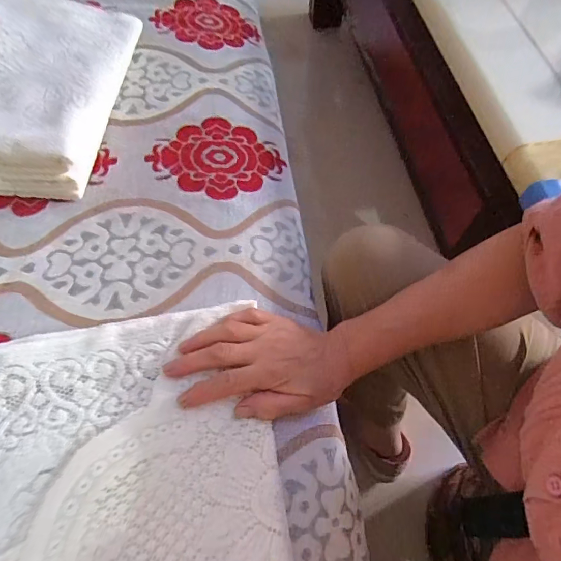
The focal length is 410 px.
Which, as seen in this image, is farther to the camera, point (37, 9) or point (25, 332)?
point (37, 9)

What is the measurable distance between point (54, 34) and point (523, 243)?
636 millimetres

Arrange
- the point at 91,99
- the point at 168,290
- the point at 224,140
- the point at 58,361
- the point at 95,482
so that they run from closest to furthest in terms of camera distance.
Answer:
the point at 95,482, the point at 58,361, the point at 168,290, the point at 91,99, the point at 224,140

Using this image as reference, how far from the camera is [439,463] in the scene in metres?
0.718

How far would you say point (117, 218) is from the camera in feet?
1.605

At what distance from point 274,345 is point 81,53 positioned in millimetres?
469

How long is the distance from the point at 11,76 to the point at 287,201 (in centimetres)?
37.1

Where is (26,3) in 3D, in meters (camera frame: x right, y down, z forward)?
(-0.350, -0.383, 0.594)

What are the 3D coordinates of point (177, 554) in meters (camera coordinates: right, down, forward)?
(-0.079, 0.212, 0.315)

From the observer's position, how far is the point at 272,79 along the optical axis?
0.661m

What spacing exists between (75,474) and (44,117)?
1.253ft

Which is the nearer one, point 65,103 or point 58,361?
point 58,361

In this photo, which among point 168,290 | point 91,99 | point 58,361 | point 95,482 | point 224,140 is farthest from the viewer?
point 224,140

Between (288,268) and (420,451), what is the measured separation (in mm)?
475

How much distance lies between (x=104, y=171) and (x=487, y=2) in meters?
0.776

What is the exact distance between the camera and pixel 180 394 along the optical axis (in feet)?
1.239

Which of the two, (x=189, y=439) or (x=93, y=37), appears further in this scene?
(x=93, y=37)

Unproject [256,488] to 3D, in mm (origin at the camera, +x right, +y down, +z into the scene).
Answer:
(-19, 175, 338)

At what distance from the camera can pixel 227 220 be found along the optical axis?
49.5cm

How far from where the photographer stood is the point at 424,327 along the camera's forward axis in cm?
38.3

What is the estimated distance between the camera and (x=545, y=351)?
41.4 cm

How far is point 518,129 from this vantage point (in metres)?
0.481

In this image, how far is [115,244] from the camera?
18.59 inches
